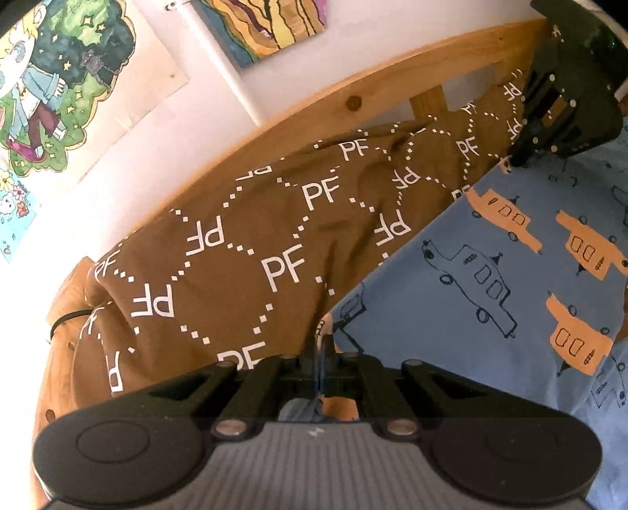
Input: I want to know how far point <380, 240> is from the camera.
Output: 22.8 cm
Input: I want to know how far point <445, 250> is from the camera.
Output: 21.2 cm
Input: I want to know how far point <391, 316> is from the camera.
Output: 18.7 cm
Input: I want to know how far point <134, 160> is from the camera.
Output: 28.6 cm
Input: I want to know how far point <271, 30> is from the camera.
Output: 24.9 cm
